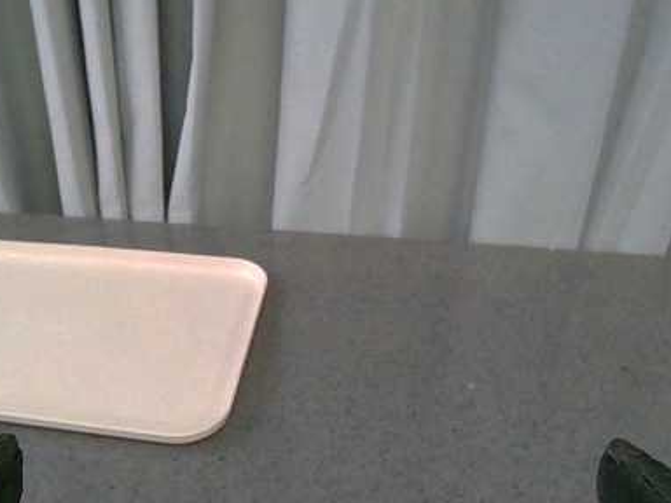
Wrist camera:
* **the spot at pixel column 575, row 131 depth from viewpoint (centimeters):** 61.3
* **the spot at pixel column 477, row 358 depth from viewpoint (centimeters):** 52.9
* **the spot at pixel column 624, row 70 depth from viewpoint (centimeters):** 59.0
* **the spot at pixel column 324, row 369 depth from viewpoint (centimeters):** 50.5
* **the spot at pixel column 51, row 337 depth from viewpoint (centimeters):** 51.4
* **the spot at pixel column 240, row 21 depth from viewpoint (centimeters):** 61.0
